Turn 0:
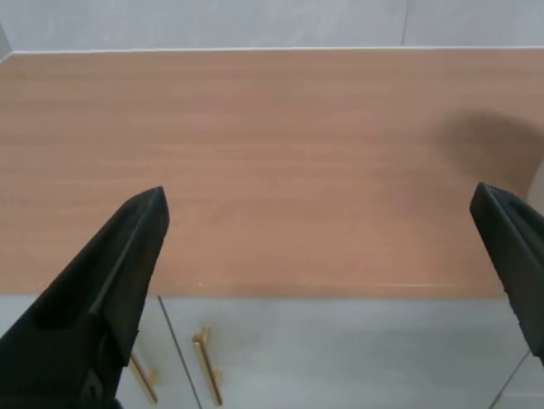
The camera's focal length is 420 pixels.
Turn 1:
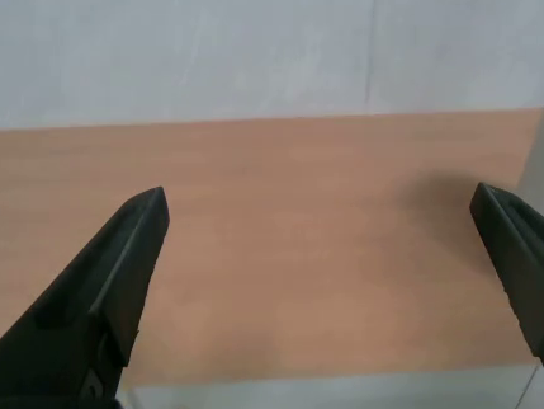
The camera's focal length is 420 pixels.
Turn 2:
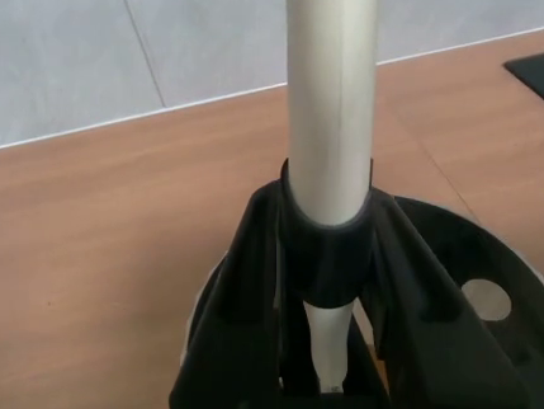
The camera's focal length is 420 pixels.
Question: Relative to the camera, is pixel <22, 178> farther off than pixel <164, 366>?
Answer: yes

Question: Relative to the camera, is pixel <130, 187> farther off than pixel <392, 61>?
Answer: no

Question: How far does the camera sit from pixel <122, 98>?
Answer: Around 63.6 centimetres.

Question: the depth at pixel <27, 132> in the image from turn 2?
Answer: It's 63.2 centimetres away.

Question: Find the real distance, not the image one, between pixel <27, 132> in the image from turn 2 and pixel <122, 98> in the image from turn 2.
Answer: Estimated: 15.1 centimetres.

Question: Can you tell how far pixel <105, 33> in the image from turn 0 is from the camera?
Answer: I'd estimate 83.0 centimetres.

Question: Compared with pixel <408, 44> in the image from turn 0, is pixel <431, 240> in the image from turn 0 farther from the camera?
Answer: no

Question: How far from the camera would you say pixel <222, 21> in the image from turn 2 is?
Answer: Approximately 58.7 centimetres.

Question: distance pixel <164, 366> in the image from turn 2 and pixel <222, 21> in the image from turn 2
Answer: Best guess: 46.2 centimetres.

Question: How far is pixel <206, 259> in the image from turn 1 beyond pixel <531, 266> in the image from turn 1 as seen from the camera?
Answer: Pixel <206, 259> in the image from turn 1 is 38.2 centimetres farther back.

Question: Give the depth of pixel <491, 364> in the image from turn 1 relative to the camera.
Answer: Estimated at 34.1 centimetres.

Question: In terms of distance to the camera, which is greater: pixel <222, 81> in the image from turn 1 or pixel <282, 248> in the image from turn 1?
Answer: Pixel <222, 81> in the image from turn 1 is further.

